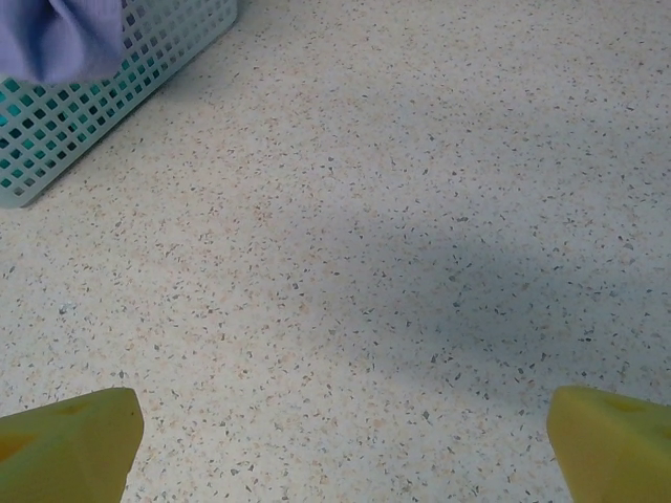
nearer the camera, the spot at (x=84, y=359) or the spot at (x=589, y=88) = The spot at (x=84, y=359)
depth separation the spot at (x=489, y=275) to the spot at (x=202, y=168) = 2.8 inches
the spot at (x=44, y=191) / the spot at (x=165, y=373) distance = 8.1 inches
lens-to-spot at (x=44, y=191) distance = 13.3 inches
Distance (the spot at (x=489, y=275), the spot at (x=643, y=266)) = 3.6 inches
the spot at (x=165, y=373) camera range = 10.0 inches
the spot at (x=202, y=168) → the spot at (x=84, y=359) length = 6.4 inches
